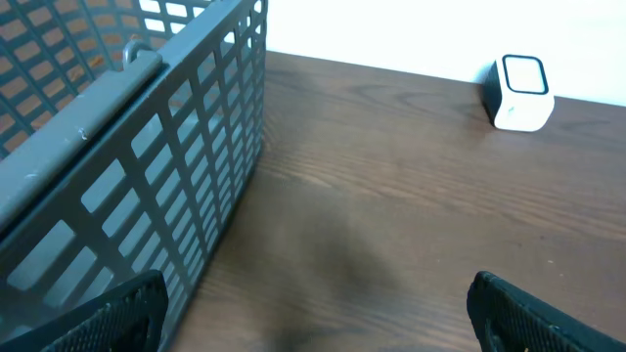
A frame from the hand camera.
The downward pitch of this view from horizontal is 50°.
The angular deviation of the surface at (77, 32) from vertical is 3°.
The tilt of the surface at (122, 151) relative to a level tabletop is 69°.
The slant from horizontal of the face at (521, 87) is 16°.
